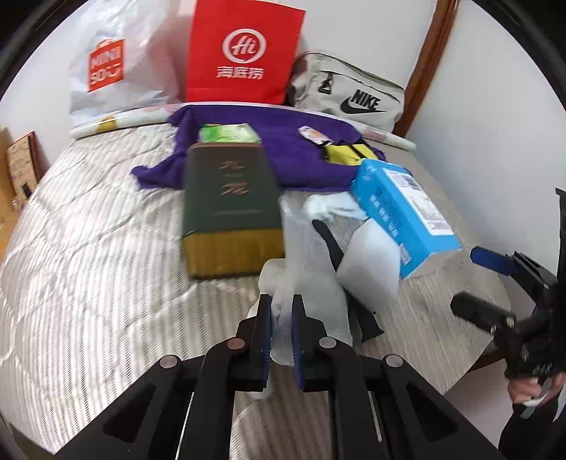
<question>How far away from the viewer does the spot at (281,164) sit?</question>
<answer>It's roughly 9.4 inches from the lens.</answer>
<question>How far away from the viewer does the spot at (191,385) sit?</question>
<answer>It's roughly 2.5 inches from the lens.</answer>
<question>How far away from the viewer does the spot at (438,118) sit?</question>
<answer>It's roughly 19.7 inches from the lens.</answer>
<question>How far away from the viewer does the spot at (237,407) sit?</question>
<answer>It's roughly 4.7 inches from the lens.</answer>
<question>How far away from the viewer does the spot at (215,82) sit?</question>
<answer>It's roughly 13.9 inches from the lens.</answer>
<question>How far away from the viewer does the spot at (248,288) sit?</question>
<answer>It's roughly 7.1 inches from the lens.</answer>
